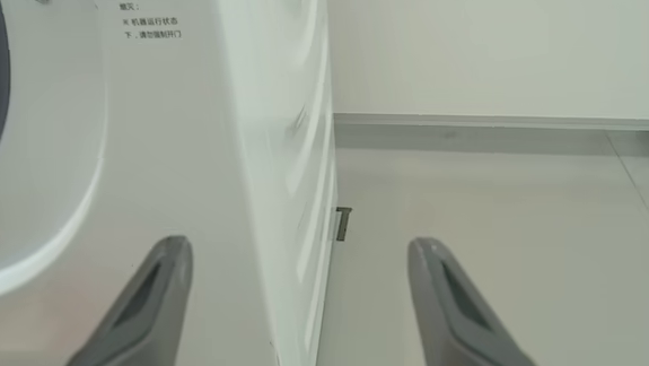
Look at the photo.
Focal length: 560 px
Q: What's the distance from my viewpoint to point x=367, y=70? Use a full sentence.
A: The distance between the lens and point x=367, y=70 is 85 centimeters.
Q: What's the distance from my viewpoint to point x=447, y=292? Use a full sentence.
A: The distance between the lens and point x=447, y=292 is 9 centimeters.
Q: What's the distance from my viewpoint to point x=224, y=173? Use a full sentence.
A: The distance between the lens and point x=224, y=173 is 29 centimeters.
Q: What's the distance from my viewpoint to point x=358, y=172? Use a full sentence.
A: The distance between the lens and point x=358, y=172 is 90 centimeters.
Q: What's the distance from my viewpoint to point x=343, y=362? Use a full sentence.
A: The distance between the lens and point x=343, y=362 is 60 centimeters.
Q: What's the distance from my viewpoint to point x=432, y=113? Use a full sentence.
A: The distance between the lens and point x=432, y=113 is 88 centimeters.
Q: From this vantage point, how far off is point x=248, y=214? Use a full sentence.
A: Measured from the camera, point x=248, y=214 is 31 centimeters away.
Q: How far does point x=432, y=113 sit from point x=248, y=214? Use a full sentence.
A: In the real scene, point x=248, y=214 and point x=432, y=113 are separated by 62 centimeters, point to point.
